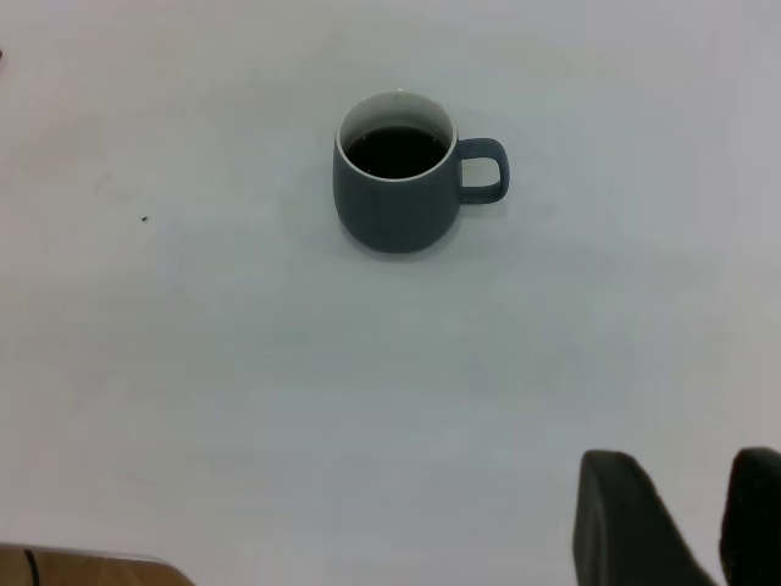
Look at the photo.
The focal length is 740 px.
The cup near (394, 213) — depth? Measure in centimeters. 51 cm.
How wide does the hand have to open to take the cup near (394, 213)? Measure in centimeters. 10 cm.
